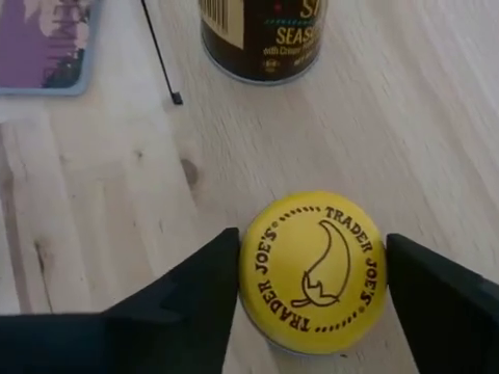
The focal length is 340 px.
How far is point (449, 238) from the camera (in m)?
0.276
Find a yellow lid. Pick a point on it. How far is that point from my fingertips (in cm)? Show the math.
Where the fingertips would meet: at (316, 247), depth: about 10.9 cm
Yellow lid: at (312, 272), depth: about 10.4 cm
Ahead = object depth - fingertip depth = 10.4 - 10.9 = -0.5 cm
Right of the fingertips: about -0.2 cm
Down from the fingertips: about 0.7 cm
Distance = sqrt(ahead^2 + right^2 + down^2) = sqrt((-0.5)^2 + (-0.2)^2 + 0.7^2) = 0.9 cm
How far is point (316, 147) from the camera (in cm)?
28.7
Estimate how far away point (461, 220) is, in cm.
28.2
